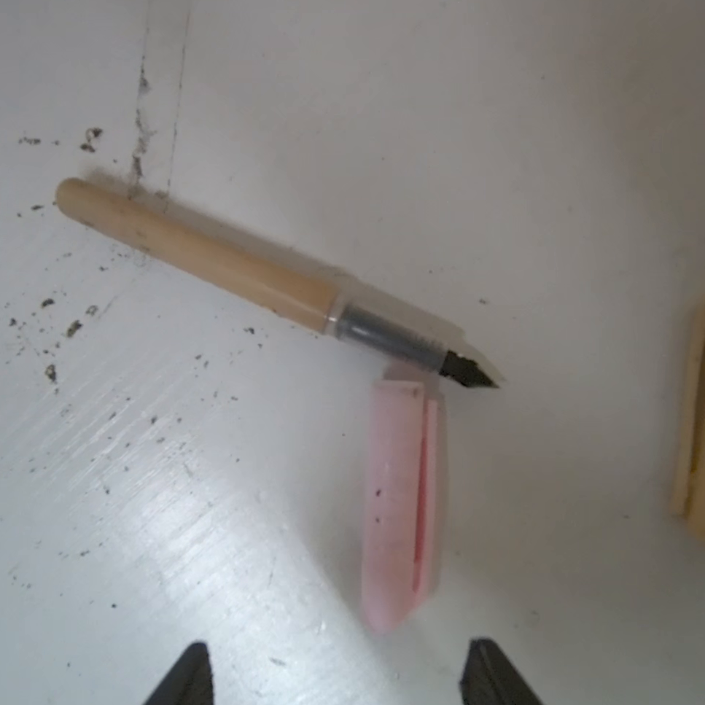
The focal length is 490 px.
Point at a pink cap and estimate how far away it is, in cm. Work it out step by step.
Position in the image: (402, 472)
Opposite edges: (394, 627), (407, 381)
Apparent size = sqrt((407 - 394)^2 + (627 - 381)^2) = 246 px
Physical size ≈ 6.1 cm
Depth = focal length * physical size / apparent size = 490 * 6.1 / 246 = 12.2 cm
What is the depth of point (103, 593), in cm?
13.9
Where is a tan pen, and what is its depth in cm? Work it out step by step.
Position in the image: (305, 299)
Opposite edges: (58, 188), (495, 384)
Apparent size = sqrt((495 - 58)^2 + (384 - 188)^2) = 479 px
Physical size ≈ 12.2 cm
Depth = focal length * physical size / apparent size = 490 * 12.2 / 479 = 12.5 cm
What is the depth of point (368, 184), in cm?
12.7
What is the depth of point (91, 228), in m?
0.131
